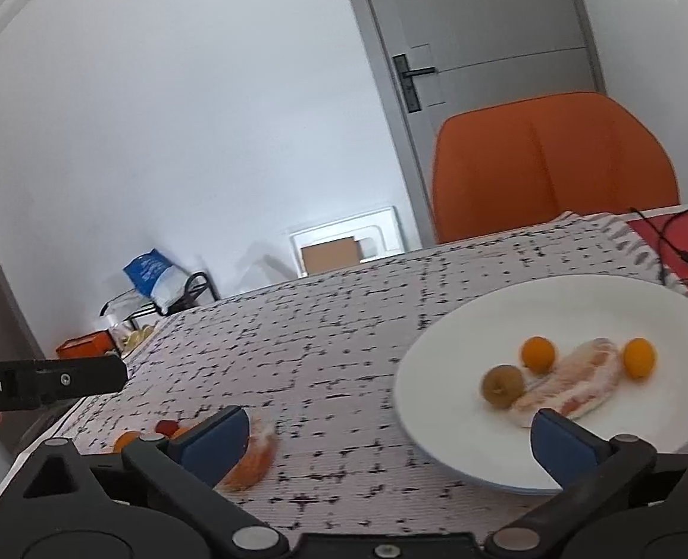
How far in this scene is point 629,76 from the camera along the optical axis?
115.9 cm

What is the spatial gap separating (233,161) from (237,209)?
218 mm

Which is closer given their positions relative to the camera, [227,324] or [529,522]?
[529,522]

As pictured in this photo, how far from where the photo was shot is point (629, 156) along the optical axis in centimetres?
67.7

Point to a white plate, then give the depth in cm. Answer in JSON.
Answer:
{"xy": [673, 328], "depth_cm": 22.5}

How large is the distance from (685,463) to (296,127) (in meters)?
1.825

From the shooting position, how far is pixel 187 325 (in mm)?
624

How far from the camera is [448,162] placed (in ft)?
2.453

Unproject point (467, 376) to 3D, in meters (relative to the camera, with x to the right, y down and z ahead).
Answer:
(0.083, 0.065, 0.288)

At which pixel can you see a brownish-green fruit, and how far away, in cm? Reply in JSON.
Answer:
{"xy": [500, 386], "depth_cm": 24.8}

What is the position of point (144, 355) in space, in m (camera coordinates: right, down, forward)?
(-0.276, 0.100, 0.564)

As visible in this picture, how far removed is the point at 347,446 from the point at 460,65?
5.279 ft

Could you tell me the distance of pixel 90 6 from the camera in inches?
65.07

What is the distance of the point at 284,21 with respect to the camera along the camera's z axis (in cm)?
157.4

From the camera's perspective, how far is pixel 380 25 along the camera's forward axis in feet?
4.979

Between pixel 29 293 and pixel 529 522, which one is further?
pixel 29 293

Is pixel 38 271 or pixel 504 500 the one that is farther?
pixel 38 271

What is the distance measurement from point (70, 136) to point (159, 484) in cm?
247.3

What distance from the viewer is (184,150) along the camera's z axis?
1.871 meters
